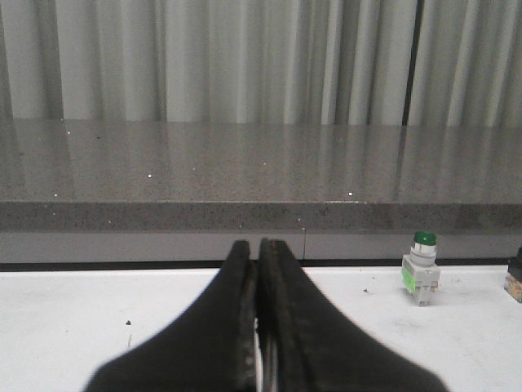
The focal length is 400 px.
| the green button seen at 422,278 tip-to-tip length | 8.5 centimeters |
